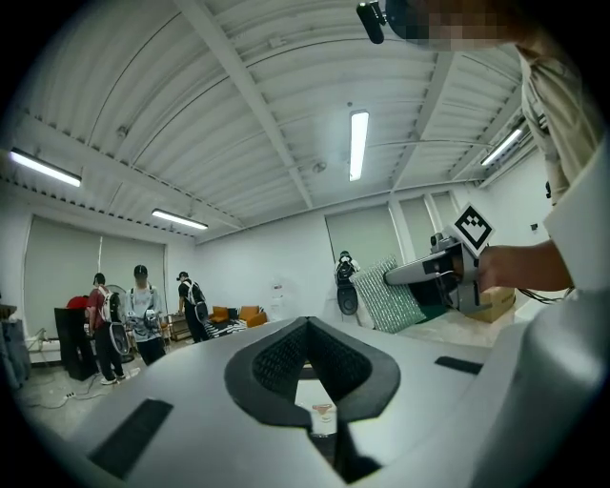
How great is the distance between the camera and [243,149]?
1.561m

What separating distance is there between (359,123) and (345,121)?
38.2cm

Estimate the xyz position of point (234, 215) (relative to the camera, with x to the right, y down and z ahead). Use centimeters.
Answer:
(-169.7, -71.2, 327.5)

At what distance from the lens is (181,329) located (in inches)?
108.83

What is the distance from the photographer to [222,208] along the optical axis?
2.824 metres

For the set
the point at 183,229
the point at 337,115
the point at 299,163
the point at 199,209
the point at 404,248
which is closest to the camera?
the point at 337,115

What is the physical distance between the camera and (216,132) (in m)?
1.209

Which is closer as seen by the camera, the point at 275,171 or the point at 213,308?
the point at 275,171

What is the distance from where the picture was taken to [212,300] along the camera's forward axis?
11.823 ft

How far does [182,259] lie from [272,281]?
9.539ft

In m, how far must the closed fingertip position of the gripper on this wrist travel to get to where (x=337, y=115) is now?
1.987

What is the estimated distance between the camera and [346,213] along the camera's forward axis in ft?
10.837

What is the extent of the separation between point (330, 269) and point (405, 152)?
2.648 m

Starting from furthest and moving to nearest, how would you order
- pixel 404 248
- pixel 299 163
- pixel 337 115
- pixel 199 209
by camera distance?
pixel 404 248, pixel 199 209, pixel 299 163, pixel 337 115

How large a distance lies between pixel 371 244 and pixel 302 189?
1.913 m

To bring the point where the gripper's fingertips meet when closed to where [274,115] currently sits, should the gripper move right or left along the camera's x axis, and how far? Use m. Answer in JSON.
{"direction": "left", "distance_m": 0.324}

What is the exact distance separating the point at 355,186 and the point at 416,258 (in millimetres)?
2059

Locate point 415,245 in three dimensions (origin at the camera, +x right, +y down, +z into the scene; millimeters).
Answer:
(2475, 10, 2763)

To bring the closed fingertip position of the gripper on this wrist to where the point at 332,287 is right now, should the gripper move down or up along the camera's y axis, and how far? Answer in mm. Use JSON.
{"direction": "down", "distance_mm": 853}

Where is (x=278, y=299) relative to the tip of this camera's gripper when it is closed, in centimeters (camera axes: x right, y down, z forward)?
(-54.8, 109.7, 277.1)

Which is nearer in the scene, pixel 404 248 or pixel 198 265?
pixel 404 248

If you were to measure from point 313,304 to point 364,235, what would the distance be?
191.6cm

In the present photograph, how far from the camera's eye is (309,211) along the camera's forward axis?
3.411 m

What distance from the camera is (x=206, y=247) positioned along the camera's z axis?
398.5 cm

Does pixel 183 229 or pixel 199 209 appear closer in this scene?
pixel 199 209

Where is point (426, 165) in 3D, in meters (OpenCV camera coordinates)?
(2.555, -1.674, 2.247)

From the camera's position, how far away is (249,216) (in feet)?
11.455
